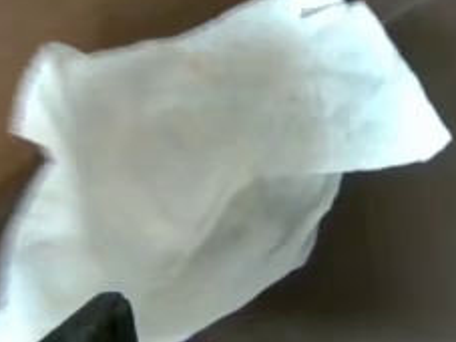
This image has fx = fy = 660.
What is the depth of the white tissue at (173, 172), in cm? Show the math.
True size ≈ 6.7 cm
Endpoints: (139, 43), (213, 321)
Apparent size = √((213 - 139)² + (321 - 43)²) = 288 px
Depth = focal length × true size / apparent size = 660 × 6.7 / 288 = 15.4 cm
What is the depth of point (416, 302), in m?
0.16
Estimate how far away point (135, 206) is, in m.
0.15
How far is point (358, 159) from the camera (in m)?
0.16
